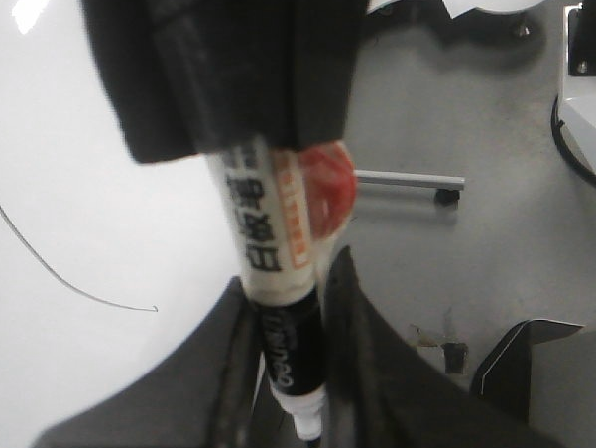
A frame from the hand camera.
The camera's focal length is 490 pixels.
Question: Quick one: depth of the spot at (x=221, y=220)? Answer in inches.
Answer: Maybe 17.7 in.

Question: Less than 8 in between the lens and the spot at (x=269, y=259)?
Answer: yes

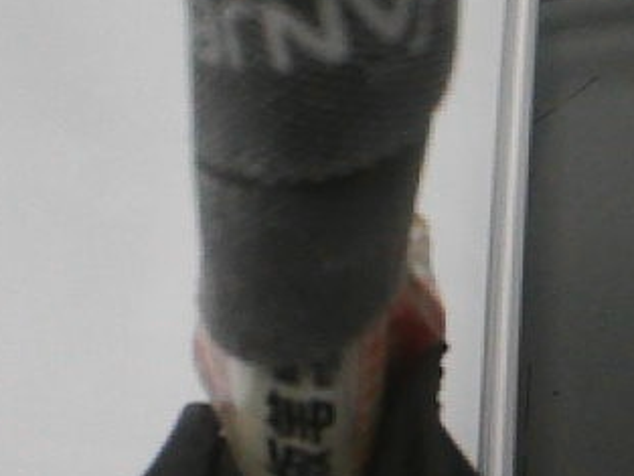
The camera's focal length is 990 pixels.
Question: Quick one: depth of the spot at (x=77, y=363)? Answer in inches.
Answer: Maybe 12.0 in.

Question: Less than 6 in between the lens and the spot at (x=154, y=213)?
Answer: no

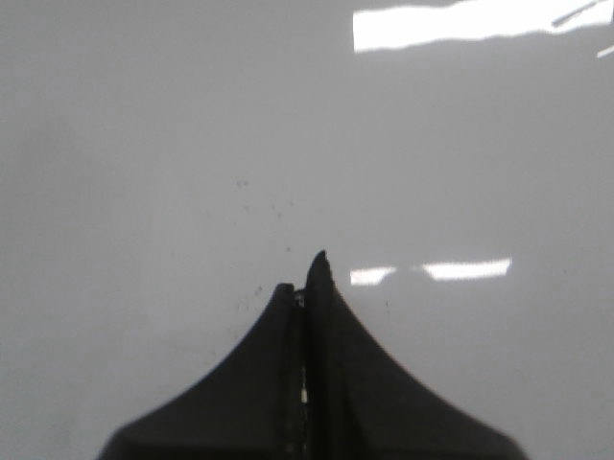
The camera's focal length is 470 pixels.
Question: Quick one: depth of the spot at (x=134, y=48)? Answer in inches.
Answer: Maybe 17.7 in.

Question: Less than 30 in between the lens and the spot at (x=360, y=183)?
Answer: yes

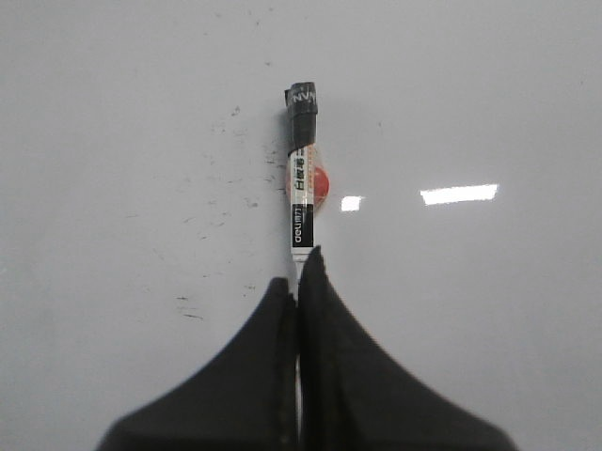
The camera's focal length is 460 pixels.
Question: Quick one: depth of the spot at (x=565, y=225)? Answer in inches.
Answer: Maybe 12.5 in.

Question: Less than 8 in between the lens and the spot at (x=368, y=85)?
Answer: no

